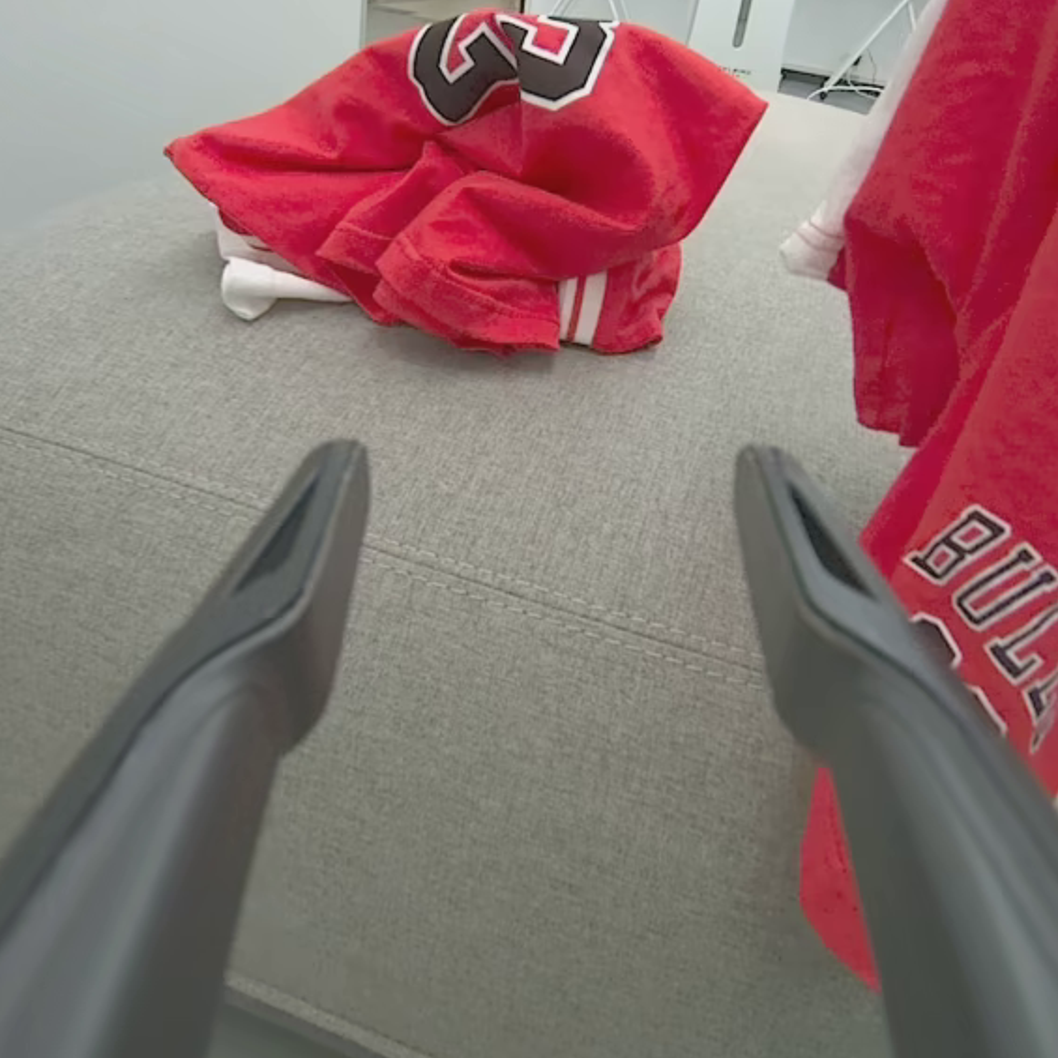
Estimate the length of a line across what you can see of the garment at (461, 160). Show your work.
Real size ≈ 12.0 cm
Endpoints: (445, 338), (476, 12)
Size in pixels = √((476 − 445)² + (338 − 12)²) = 327 px
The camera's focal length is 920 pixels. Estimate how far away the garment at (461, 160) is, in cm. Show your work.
Distance from the camera = focal length × real size / size in pixels = 920 × 12.0 / 327 = 33.8 cm
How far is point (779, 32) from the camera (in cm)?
288.0
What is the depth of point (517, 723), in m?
0.274
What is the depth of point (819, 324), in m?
0.417
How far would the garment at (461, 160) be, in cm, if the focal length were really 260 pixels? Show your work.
Distance from the camera = focal length × real size / size in pixels = 260 × 12.0 / 327 = 9.5 cm
